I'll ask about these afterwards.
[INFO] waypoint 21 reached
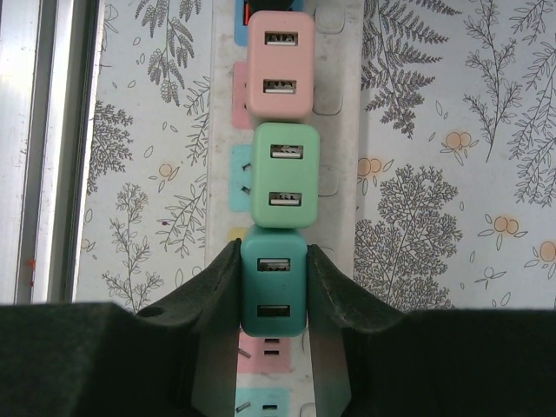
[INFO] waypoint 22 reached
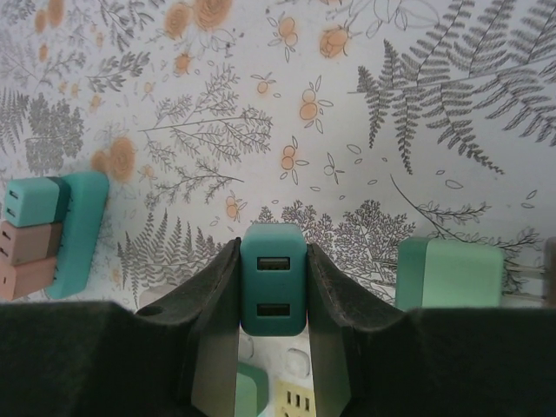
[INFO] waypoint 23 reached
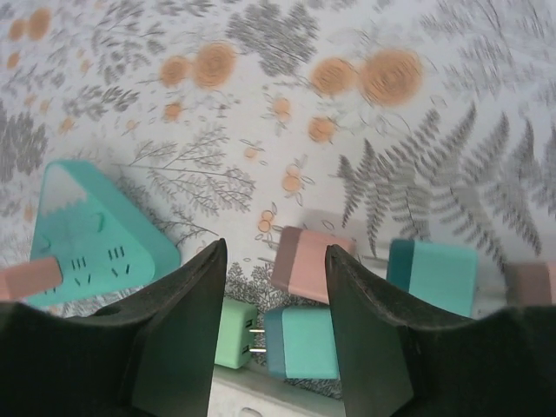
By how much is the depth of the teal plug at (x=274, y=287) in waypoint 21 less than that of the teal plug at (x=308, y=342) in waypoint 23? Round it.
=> 8 centimetres
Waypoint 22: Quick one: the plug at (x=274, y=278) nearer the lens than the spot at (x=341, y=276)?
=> no
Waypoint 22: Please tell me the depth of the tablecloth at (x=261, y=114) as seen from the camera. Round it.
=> 25 centimetres
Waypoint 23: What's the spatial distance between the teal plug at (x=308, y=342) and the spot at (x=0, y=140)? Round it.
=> 43 centimetres
